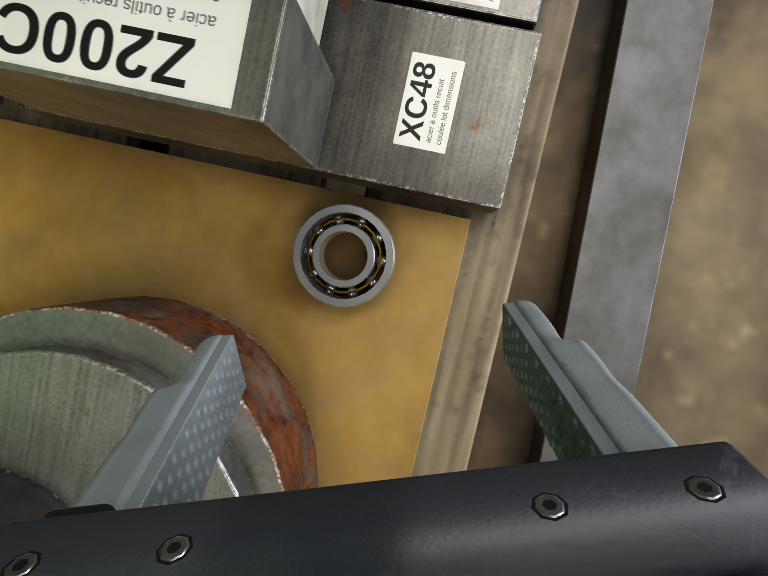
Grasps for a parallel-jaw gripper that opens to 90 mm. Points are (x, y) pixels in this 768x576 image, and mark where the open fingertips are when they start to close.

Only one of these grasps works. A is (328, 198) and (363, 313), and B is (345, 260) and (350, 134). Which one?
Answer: A

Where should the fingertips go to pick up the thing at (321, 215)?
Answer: [[344, 317], [348, 193]]

